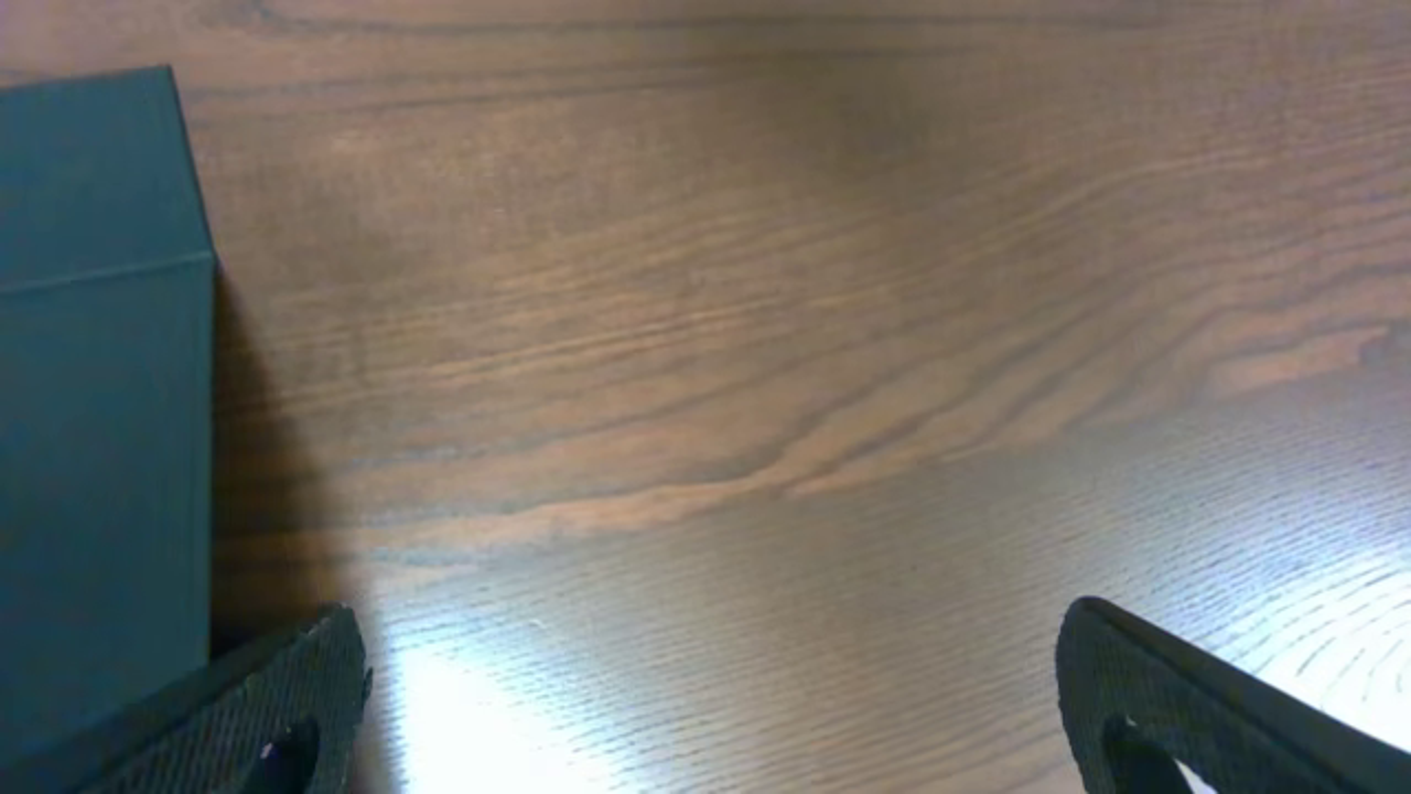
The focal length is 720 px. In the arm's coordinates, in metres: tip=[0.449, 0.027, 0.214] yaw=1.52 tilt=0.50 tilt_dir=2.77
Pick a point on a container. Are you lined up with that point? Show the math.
Container: pixel (100, 376)
Going straight down, the gripper lands at: (615, 495)
Error right in the picture ≈ -0.192 m
Error up in the picture ≈ 0.048 m
Picture right, in the arm's axes = (cos(yaw), sin(yaw)) = (cos(1.52), sin(1.52)) = (0.051, 0.999)
Picture up, in the arm's axes = (-sin(yaw), cos(yaw)) = (-0.999, 0.051)
Move = error right × picture right + error up × picture up = -0.192 × (0.051, 0.999) + 0.048 × (-0.999, 0.051) = (-0.058, -0.189) m
Target = tip + move = (0.449, 0.027) + (-0.058, -0.189) = (0.391, -0.162) m
Distance to move = √((-0.058)² + (-0.189)²) = 0.198 m
Lined up (within 0.02 m)? 0.198 ≥ 0.02, so no
